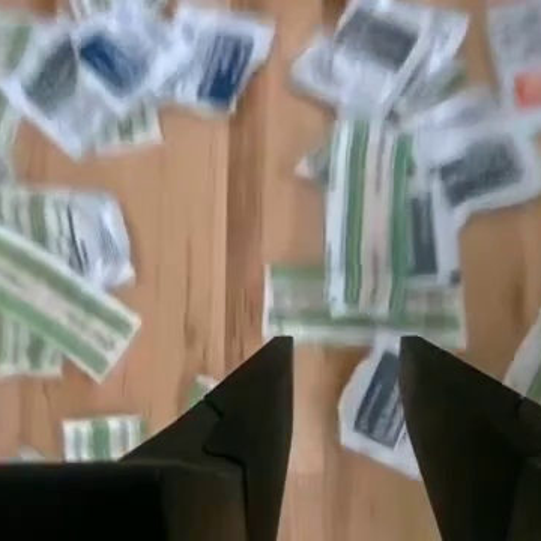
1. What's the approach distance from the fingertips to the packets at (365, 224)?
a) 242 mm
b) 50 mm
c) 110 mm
c)
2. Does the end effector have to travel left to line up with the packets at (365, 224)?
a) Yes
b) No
b)
